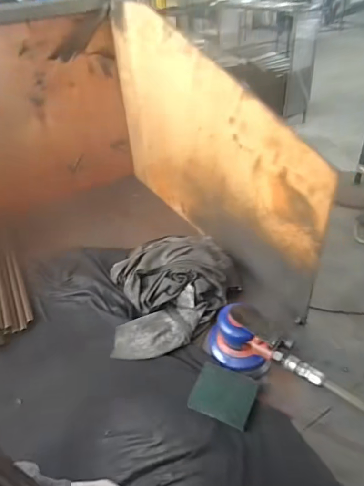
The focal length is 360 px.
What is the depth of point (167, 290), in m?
0.657
